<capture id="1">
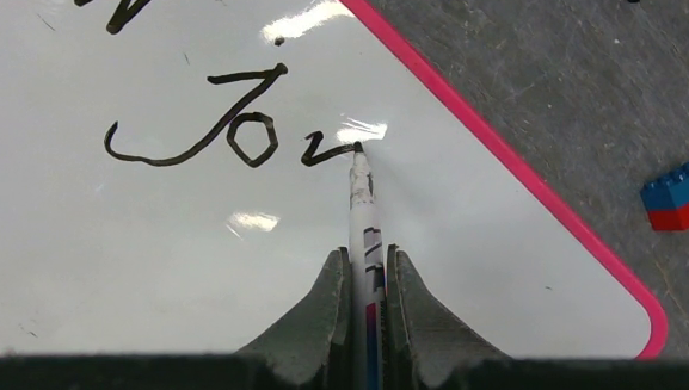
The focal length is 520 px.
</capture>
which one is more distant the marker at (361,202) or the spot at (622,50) The spot at (622,50).
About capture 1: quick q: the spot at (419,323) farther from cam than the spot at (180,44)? No.
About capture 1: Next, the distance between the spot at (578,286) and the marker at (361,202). 10 cm.
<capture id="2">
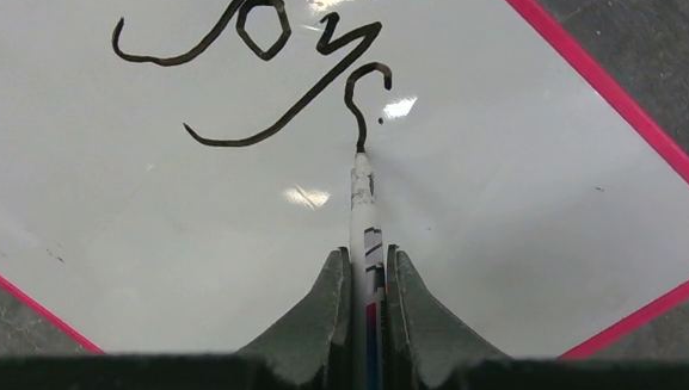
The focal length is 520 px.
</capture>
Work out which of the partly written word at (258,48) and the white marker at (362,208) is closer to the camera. The white marker.
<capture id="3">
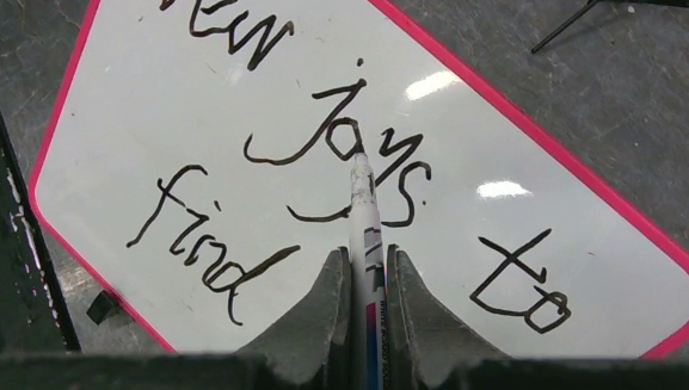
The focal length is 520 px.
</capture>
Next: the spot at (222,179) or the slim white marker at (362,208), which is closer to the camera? The slim white marker at (362,208).
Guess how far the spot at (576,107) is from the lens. 45 cm.
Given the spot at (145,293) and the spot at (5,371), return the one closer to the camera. The spot at (5,371).
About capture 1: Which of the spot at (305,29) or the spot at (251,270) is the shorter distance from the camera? The spot at (305,29).
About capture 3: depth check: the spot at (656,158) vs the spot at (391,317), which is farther The spot at (656,158).
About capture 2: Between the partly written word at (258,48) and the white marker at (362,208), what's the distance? 7 cm.
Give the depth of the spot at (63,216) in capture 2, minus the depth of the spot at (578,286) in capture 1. 6 cm.
